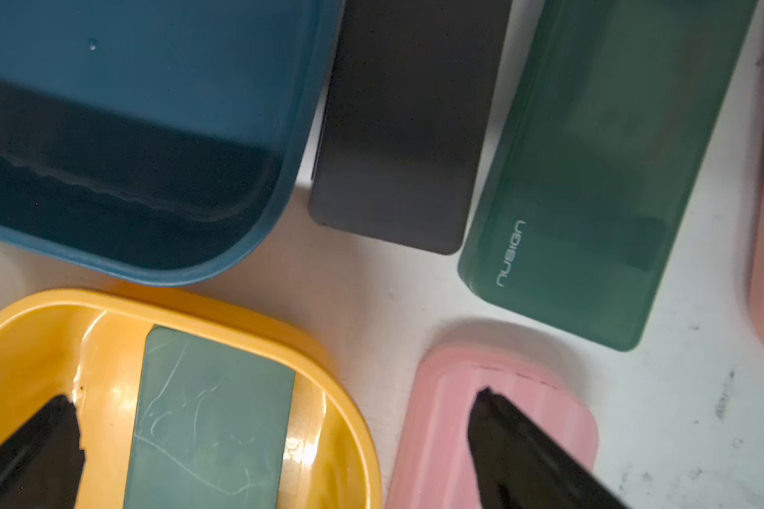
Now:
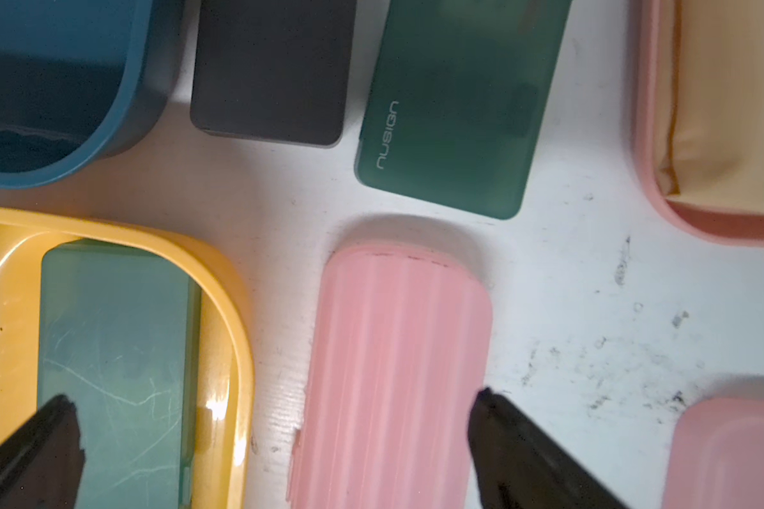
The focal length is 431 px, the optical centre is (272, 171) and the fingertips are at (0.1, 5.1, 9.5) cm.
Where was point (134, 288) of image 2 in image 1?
[239, 380]
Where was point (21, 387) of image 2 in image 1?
[111, 461]
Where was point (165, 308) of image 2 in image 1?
[268, 402]
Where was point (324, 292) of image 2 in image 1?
[418, 391]
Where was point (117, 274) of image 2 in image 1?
[223, 363]
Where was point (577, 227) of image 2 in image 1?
[680, 355]
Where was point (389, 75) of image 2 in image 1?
[516, 193]
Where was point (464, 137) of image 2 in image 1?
[587, 264]
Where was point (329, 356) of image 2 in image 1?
[422, 460]
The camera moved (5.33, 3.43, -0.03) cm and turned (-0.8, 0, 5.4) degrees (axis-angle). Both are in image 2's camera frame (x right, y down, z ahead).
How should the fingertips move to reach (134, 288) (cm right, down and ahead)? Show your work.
Match in image 1: (239, 380)
Lens distortion: small
With the camera's turn undone = (239, 380) rotated by (0.8, 0, -5.4) degrees = (259, 375)
Disparity in x = 259 - 134 = 125 px
Pixels from centre = 259 - 272 = -13 px
Depth = (focal length · move right - pixels from centre · move ahead) / disparity = (431 · 5.33 - (-13) · (-0.03)) / 125 = (2297.23 - 0.39) / 125 = 2296.84 / 125 = 18.4 cm
Right of the camera ≈ -5.9 cm
Down from the camera ≈ 4.7 cm
Offset = (right, down, depth) - fingertips = (-5.9, 4.7, 18.4) - (0.1, 5.1, 9.5) = (-6.0, -0.4, 8.9) cm
Between the fingers? no
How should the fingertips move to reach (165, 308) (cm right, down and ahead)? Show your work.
Match in image 1: (268, 402)
Lens distortion: small
With the camera's turn undone = (268, 402) rotated by (0.8, 0, -5.4) degrees = (289, 394)
Disparity in x = 289 - 165 = 124 px
Pixels from centre = 289 - 272 = 17 px
Depth = (focal length · move right - pixels from centre · move ahead) / disparity = (431 · 5.33 - 17 · (-0.03)) / 124 = (2297.23 - (-0.51)) / 124 = 2297.74 / 124 = 18.5 cm
Right of the camera ≈ -4.6 cm
Down from the camera ≈ 5.5 cm
Offset = (right, down, depth) - fingertips = (-4.6, 5.5, 18.5) - (0.1, 5.1, 9.5) = (-4.7, 0.4, 9.0) cm
Between the fingers? no
